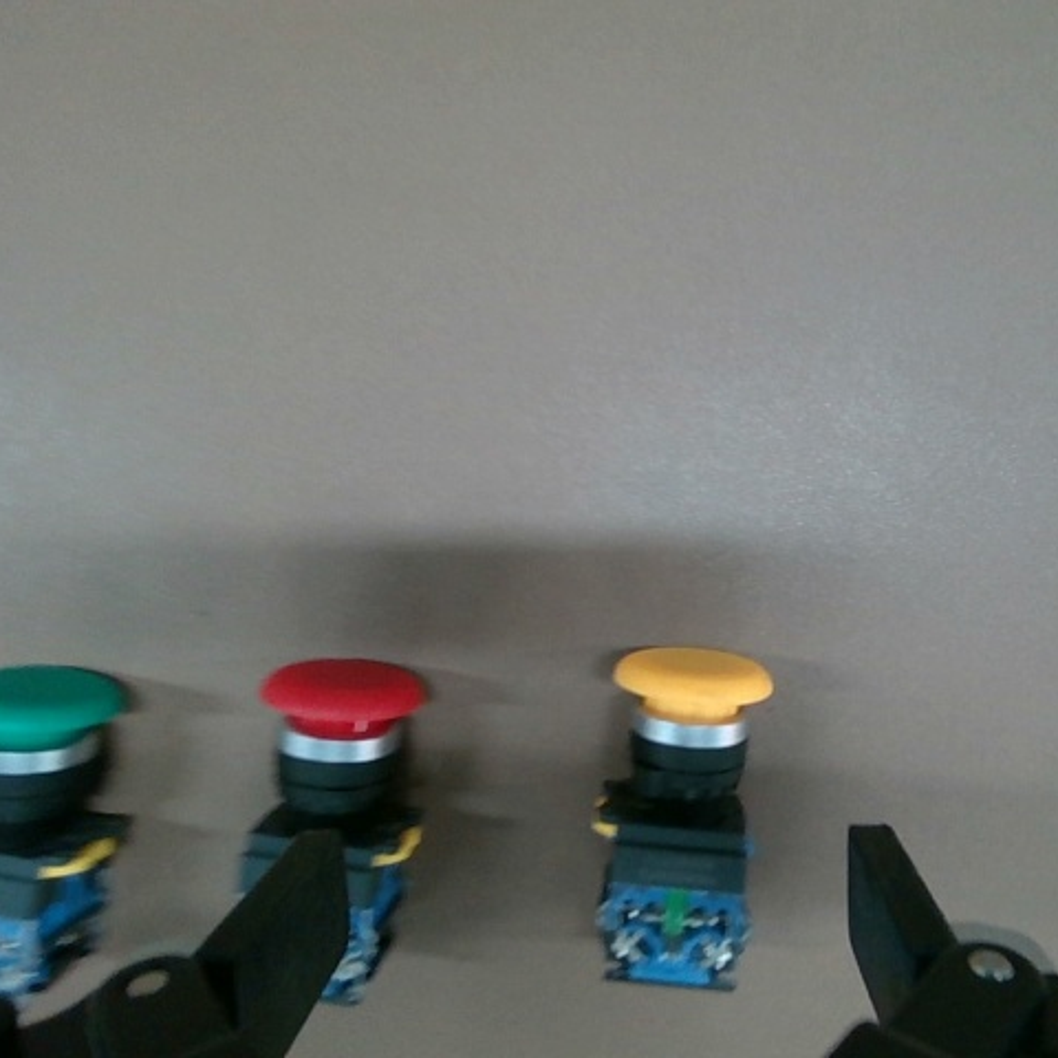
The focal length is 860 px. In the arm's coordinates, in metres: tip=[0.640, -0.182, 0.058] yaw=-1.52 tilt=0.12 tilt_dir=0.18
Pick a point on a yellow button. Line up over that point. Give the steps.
Yellow button: at (691, 818)
Where the gripper would land: (615, 752)
Gap right in the picture ≈ 0.019 m
Gap up in the picture ≈ -0.011 m
Picture right, in the arm's axes = (cos(yaw), sin(yaw)) = (cos(-1.52), sin(-1.52)) = (0.051, -0.999)
Picture up, in the arm's axes = (-sin(yaw), cos(yaw)) = (0.999, 0.051)
Move = gap right · picture right + gap up · picture up = 0.019 · (0.051, -0.999) + (-0.011) · (0.999, 0.051) = (-0.010, -0.020) m
Goal = tip + move = (0.640, -0.182) + (-0.010, -0.020) = (0.630, -0.202) m
Distance to move = √((-0.010)² + (-0.020)²) = 0.022 m
Already lined up (within 0.02 m)? 0.022 ≥ 0.02, so no
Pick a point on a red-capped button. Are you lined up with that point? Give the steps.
Red-capped button: at (342, 812)
Where the gripper would land: (615, 752)
Gap right in the picture ≈ -0.068 m
Gap up in the picture ≈ -0.010 m
Picture right, in the arm's axes = (cos(yaw), sin(yaw)) = (cos(-1.52), sin(-1.52)) = (0.051, -0.999)
Picture up, in the arm's axes = (-sin(yaw), cos(yaw)) = (0.999, 0.051)
Move = gap right · picture right + gap up · picture up = -0.068 · (0.051, -0.999) + (-0.010) · (0.999, 0.051) = (-0.013, 0.067) m
Goal = tip + move = (0.640, -0.182) + (-0.013, 0.067) = (0.627, -0.115) m
Distance to move = √((-0.013)² + 0.067²) = 0.068 m
Lined up (within 0.02 m)? 0.068 ≥ 0.02, so no
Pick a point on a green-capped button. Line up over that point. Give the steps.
Green-capped button: at (25, 821)
Where the gripper would land: (615, 752)
Gap right in the picture ≈ -0.149 m
Gap up in the picture ≈ -0.011 m
Picture right, in the arm's axes = (cos(yaw), sin(yaw)) = (cos(-1.52), sin(-1.52)) = (0.051, -0.999)
Picture up, in the arm's axes = (-sin(yaw), cos(yaw)) = (0.999, 0.051)
Move = gap right · picture right + gap up · picture up = -0.149 · (0.051, -0.999) + (-0.011) · (0.999, 0.051) = (-0.019, 0.148) m
Goal = tip + move = (0.640, -0.182) + (-0.019, 0.148) = (0.621, -0.034) m
Distance to move = √((-0.019)² + 0.148²) = 0.149 m
Already lined up (within 0.02 m)? 0.149 ≥ 0.02, so no
